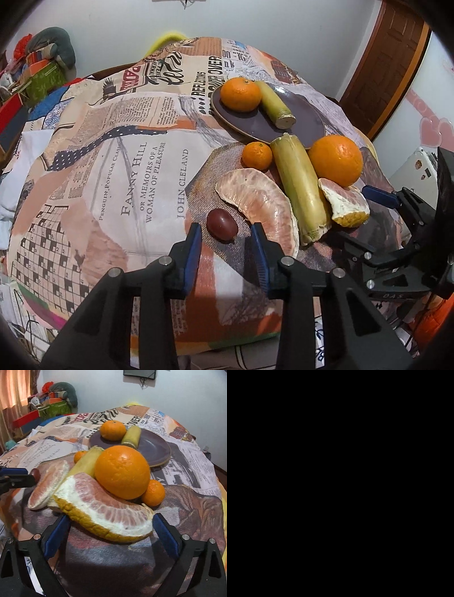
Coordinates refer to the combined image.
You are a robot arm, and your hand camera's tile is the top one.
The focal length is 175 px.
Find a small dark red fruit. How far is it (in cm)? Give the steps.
Location: (221, 225)
Edge pixels: (209, 212), (233, 237)
Size in the image = sqrt((233 - 209)^2 + (237 - 212)^2) = 35 px
Physical size ≈ 2.6 cm
Distance = focal length * physical size / size in the image = 175 * 2.6 / 35 = 13.0 cm
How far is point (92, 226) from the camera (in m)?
0.118
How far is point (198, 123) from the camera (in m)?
0.218
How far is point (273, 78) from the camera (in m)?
0.407
